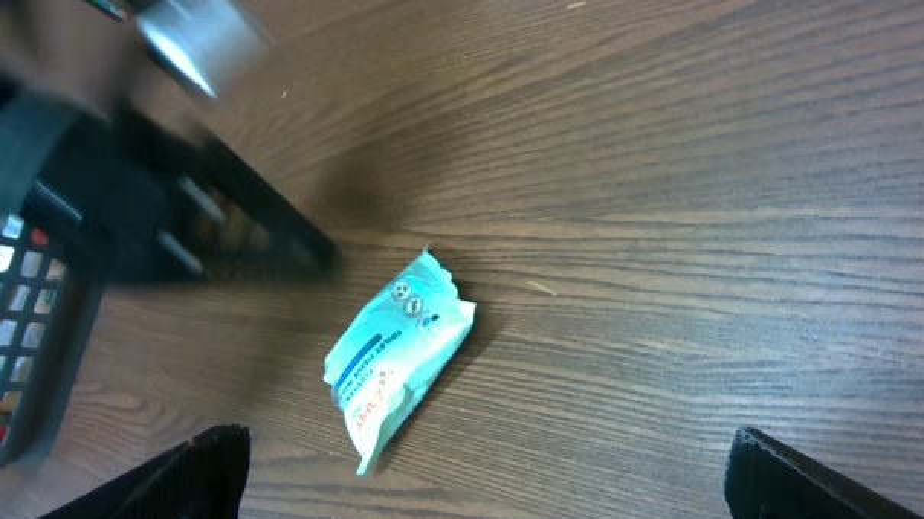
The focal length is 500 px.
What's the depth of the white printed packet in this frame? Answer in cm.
29.0
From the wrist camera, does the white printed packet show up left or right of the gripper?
left
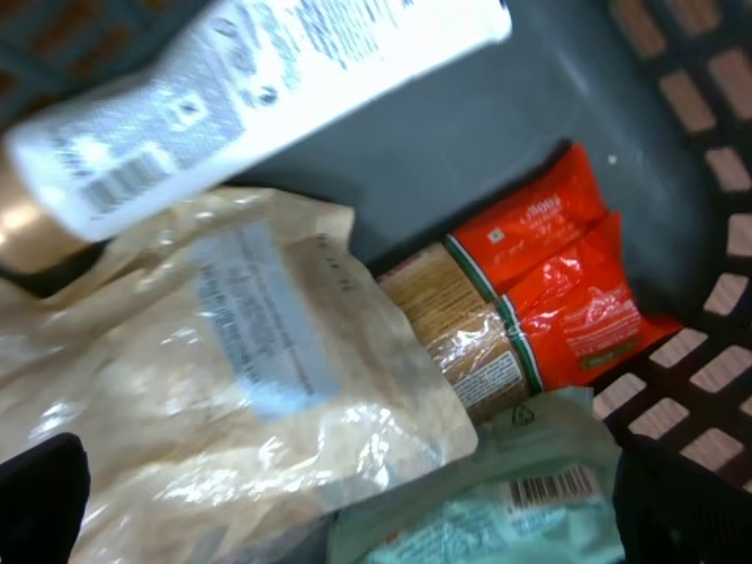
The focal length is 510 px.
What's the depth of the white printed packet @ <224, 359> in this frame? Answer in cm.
18.5
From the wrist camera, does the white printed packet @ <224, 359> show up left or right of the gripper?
left
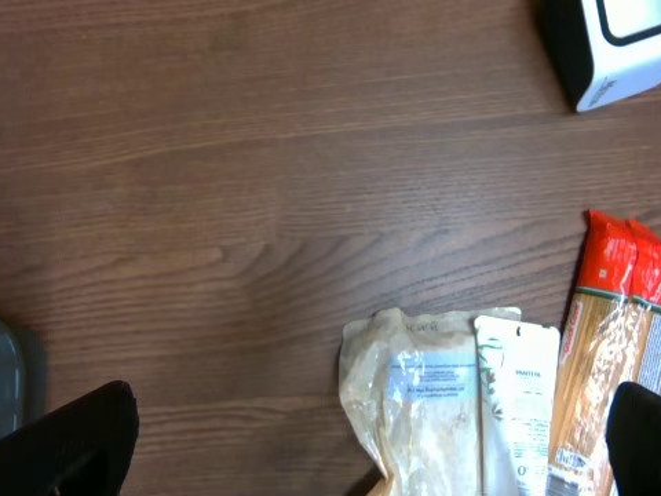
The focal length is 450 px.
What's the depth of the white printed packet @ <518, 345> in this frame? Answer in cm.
33.7
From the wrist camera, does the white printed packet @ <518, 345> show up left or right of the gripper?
right
